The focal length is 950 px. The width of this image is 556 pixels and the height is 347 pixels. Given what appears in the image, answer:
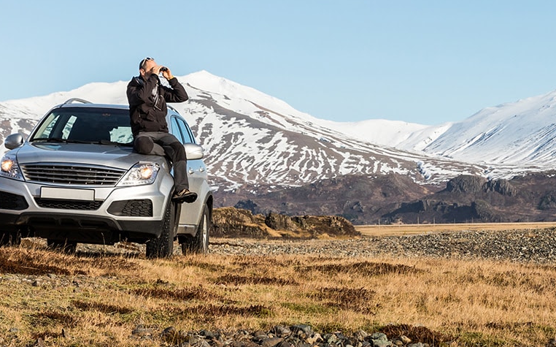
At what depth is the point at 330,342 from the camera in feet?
38.7

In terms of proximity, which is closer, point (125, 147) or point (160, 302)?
point (160, 302)

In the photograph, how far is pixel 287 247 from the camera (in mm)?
47326

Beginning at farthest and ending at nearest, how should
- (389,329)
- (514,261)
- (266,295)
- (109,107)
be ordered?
(514,261), (109,107), (266,295), (389,329)

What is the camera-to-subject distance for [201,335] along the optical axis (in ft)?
39.0

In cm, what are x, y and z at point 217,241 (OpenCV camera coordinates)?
(-335, 378, 5296)

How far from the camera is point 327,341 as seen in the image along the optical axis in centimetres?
1188

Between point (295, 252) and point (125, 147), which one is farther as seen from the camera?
point (295, 252)

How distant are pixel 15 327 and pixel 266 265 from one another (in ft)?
36.5

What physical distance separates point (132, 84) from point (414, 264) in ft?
35.2

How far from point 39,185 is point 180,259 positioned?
158 inches

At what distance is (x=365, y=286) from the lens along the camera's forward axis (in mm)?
18529

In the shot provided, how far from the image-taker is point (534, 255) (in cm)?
4662

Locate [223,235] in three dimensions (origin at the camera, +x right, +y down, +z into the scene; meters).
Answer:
(-4.54, 5.17, 79.30)

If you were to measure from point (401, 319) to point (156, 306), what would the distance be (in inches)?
143

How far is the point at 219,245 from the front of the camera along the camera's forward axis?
4412 cm

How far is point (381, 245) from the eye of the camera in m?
54.4

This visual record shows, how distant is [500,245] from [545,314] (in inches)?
1555

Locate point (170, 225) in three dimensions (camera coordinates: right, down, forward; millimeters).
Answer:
(-2041, 982, 18001)

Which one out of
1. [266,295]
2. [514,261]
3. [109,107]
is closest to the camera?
[266,295]

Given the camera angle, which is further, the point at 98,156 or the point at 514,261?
the point at 514,261

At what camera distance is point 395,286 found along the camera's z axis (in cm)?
1839

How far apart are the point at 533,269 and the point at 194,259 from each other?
10.4 meters
